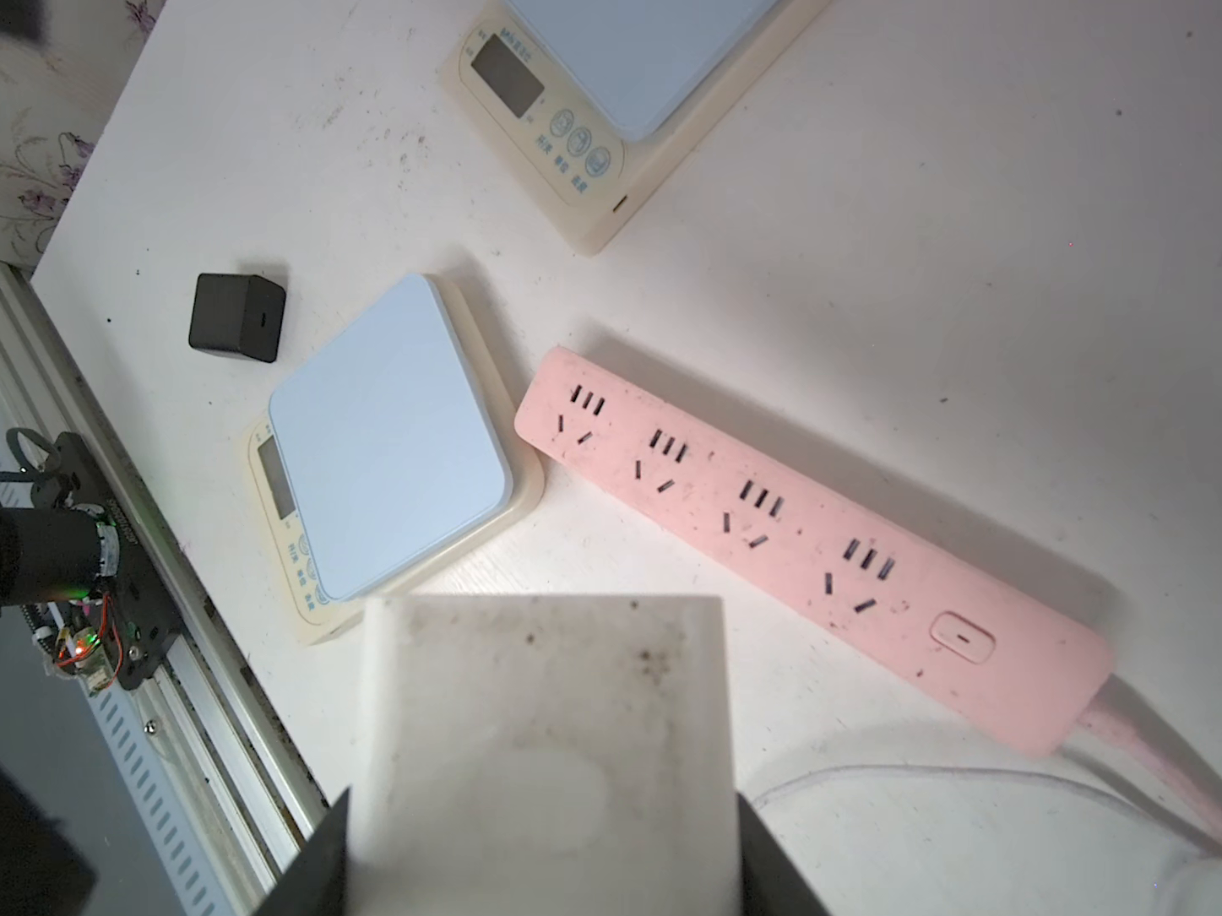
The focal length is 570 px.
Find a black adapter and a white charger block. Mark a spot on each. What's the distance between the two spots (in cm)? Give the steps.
Black adapter: pixel (236, 318), depth ≈ 35.3 cm
White charger block: pixel (542, 768), depth ≈ 7.4 cm
Difference across the image ≈ 23.5 cm
Depth difference = 35.3 - 7.4 = 27.9 cm
Total distance = √(difference across the image² + depth difference²) = √(23.5² + 27.9²) = 36.5 cm
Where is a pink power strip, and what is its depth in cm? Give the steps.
Position in the image: (804, 521)
Opposite edges: (782, 599), (838, 495)
Size in pixels = √((838 - 782)² + (599 - 495)²) = 118 px
Real size ≈ 4.2 cm
Depth = focal length · real size / size in pixels = 570 · 4.2 / 118 = 20.3 cm
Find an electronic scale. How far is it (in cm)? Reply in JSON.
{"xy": [383, 444], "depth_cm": 29.3}
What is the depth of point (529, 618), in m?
0.08
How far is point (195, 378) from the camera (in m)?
0.41
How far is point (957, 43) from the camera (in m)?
0.23
